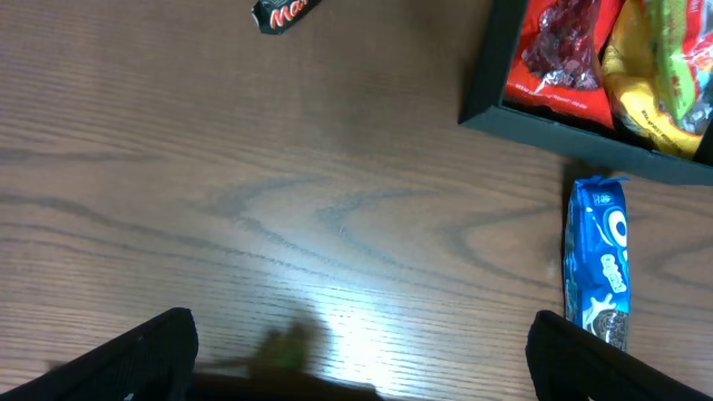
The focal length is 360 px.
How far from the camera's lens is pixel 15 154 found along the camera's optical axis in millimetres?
317

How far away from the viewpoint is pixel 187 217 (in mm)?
323

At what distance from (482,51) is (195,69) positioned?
253mm

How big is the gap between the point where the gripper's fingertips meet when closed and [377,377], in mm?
274

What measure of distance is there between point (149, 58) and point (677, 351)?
1.824ft

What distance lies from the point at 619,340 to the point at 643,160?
0.149m

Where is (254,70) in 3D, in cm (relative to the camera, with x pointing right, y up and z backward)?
(-9.2, 11.5, -31.8)

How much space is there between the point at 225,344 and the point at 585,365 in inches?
12.77

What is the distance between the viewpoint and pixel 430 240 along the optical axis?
12.99 inches

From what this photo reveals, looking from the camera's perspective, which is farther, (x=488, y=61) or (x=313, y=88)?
(x=313, y=88)

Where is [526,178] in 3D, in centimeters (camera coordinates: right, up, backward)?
(15.2, 2.0, -32.9)

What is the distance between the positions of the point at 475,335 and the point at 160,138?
337 millimetres

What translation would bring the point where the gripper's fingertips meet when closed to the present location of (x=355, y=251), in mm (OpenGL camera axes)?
(-2, -12, -234)

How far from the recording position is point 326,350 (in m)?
0.333

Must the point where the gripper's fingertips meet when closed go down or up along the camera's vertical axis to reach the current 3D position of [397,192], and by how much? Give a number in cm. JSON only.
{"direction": "up", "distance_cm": 4.1}

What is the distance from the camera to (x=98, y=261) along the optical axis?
323mm

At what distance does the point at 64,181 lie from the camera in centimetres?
31.9

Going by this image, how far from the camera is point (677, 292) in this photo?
1.108 ft

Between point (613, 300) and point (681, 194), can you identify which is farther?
point (681, 194)

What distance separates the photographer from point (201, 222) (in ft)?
1.062

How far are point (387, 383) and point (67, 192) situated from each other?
338 millimetres

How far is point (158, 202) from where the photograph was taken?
0.322 m

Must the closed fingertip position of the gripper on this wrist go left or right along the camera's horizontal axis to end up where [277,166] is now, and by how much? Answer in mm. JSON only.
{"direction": "left", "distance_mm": 71}

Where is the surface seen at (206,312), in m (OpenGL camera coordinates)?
(-0.139, -0.102, -0.328)
